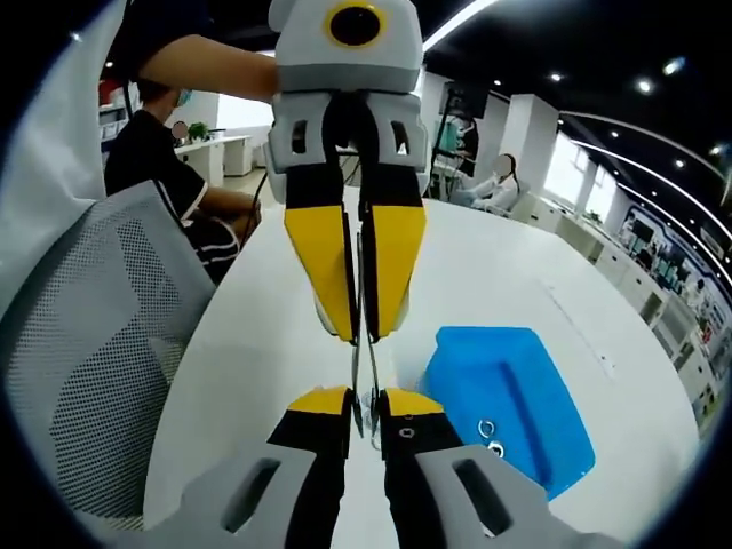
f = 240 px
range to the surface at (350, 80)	0.098m
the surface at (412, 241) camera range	0.086m
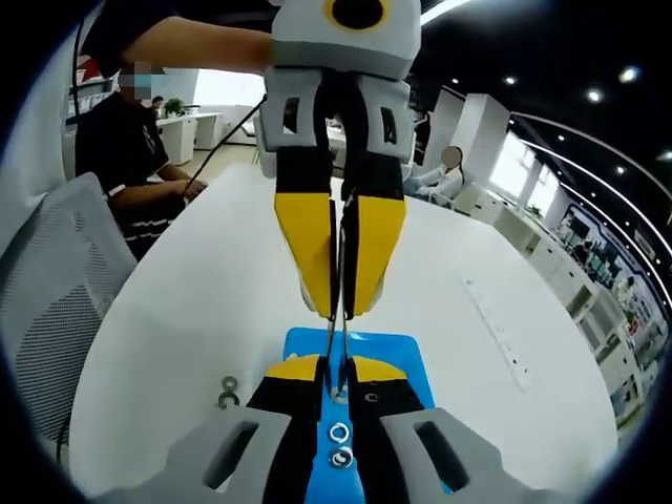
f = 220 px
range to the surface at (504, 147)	3.240m
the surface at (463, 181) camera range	1.938m
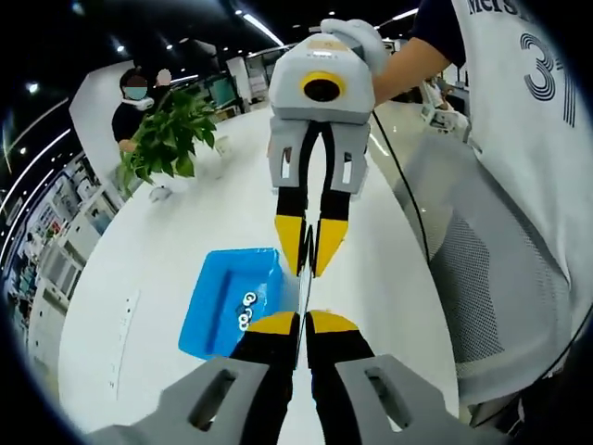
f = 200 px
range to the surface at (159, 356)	0.209m
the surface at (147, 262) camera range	0.381m
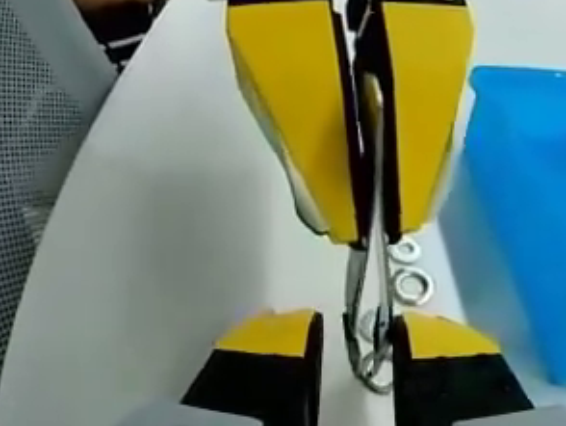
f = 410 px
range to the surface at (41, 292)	0.173m
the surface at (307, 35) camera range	0.072m
